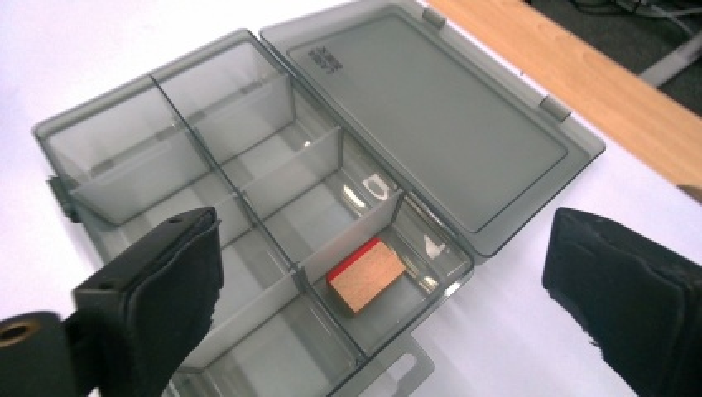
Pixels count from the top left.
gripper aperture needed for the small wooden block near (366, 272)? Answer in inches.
Probably around 1.0 inches.
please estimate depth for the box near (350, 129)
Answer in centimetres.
19.8 centimetres.
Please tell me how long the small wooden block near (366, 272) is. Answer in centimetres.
I'd say 3.5 centimetres.
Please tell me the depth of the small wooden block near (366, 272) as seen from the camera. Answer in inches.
Its depth is about 7.2 inches.
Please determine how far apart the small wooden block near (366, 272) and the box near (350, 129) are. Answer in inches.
Roughly 3.0 inches.
